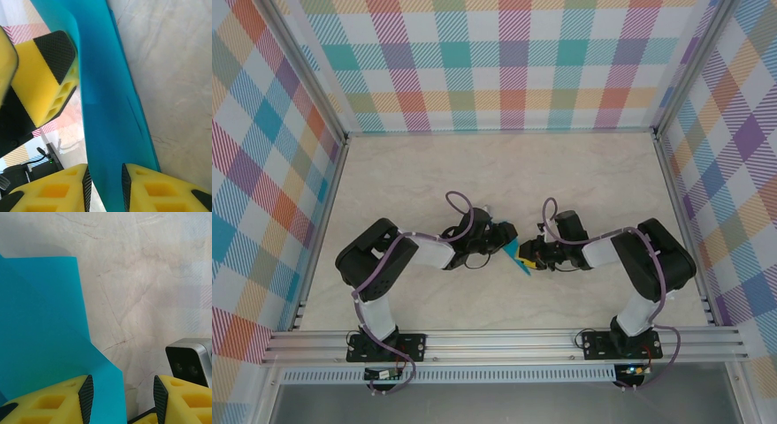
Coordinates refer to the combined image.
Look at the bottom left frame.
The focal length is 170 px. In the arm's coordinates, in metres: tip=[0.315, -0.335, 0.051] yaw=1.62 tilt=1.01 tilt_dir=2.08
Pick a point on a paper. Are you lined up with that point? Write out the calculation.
Paper: at (35, 331)
Where the gripper would land if lowered vertically: (91, 374)
Gap right in the image ≈ -0.034 m
Gap up in the image ≈ 0.031 m
Image right, in the arm's axes = (cos(yaw), sin(yaw)) = (cos(1.62), sin(1.62)) = (-0.049, 0.999)
Image up, in the arm's axes = (-sin(yaw), cos(yaw)) = (-0.999, -0.049)
Move = gap right × image right + gap up × image up = -0.034 × (-0.049, 0.999) + 0.031 × (-0.999, -0.049) = (-0.029, -0.035) m
Target = tip + move = (0.315, -0.335) + (-0.029, -0.035) = (0.286, -0.370) m
Length of the move = √((-0.029)² + (-0.035)²) = 0.045 m
Lined up (within 0.02 m)? 0.045 ≥ 0.02, so no
